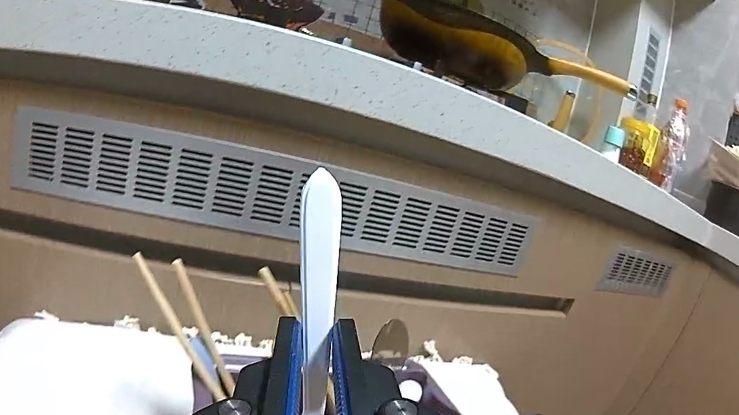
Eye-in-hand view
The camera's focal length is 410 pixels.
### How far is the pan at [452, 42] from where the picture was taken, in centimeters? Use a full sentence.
From where the picture was taken, the pan at [452, 42] is about 57 cm away.

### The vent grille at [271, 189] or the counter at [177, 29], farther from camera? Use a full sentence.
Between the vent grille at [271, 189] and the counter at [177, 29], the greater distance from the camera belongs to the vent grille.

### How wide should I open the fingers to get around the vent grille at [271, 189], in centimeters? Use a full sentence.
The real-world width of the vent grille at [271, 189] is close to 8 cm.

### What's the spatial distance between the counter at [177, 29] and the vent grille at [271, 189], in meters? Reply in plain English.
Straight-line distance, the counter at [177, 29] to the vent grille at [271, 189]: 0.17 m.

